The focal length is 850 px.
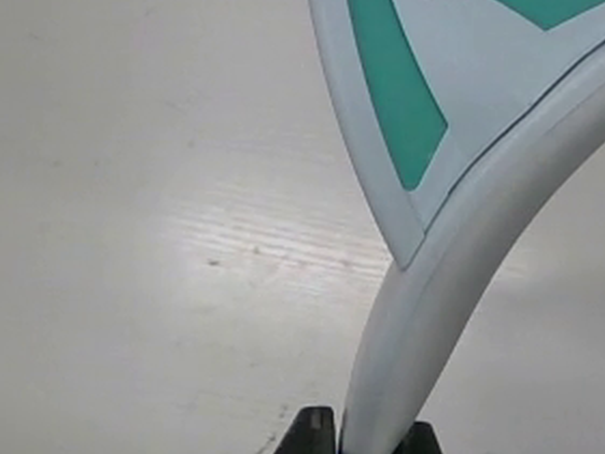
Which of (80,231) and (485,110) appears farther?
(80,231)

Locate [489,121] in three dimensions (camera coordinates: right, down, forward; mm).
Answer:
(26, -15, 118)

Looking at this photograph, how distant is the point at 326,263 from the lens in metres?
0.473

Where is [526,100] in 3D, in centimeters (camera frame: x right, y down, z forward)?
(3.1, -1.8, 11.8)

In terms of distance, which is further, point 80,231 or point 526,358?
point 80,231

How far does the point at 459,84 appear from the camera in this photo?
0.119m

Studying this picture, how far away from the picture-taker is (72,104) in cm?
51.9

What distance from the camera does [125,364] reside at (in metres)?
0.491

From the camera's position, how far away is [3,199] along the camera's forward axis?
52.0cm

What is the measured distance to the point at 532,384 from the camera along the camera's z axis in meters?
0.438

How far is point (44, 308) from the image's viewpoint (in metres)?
0.506

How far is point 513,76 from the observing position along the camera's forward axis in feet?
0.386

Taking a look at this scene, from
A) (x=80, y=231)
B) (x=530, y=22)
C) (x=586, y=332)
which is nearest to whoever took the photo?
(x=530, y=22)

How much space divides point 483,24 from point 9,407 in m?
0.451

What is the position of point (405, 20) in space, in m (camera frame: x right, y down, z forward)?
(0.014, -0.028, 0.119)

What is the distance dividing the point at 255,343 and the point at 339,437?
0.355 metres

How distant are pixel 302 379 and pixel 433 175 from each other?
1.181 feet

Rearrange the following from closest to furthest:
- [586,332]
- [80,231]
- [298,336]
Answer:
1. [586,332]
2. [298,336]
3. [80,231]

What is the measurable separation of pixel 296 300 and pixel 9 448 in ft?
0.622

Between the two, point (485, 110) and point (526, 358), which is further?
point (526, 358)

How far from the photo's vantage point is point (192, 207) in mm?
494

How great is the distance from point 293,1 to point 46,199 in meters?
0.182
